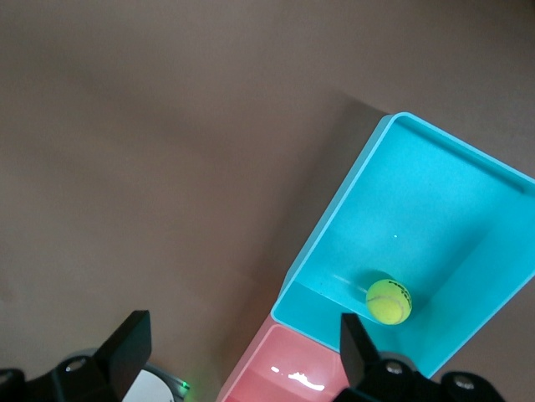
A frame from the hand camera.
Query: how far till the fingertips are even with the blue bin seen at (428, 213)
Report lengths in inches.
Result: 11.8 in or so.
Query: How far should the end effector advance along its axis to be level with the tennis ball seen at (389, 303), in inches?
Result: 11.3 in along the approach axis.
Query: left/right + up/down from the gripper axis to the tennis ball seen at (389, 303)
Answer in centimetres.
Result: Go 18.6 cm right and 12.0 cm down.
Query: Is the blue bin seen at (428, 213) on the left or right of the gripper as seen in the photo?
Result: Looks like right.
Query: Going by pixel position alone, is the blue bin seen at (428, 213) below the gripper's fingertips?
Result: No.
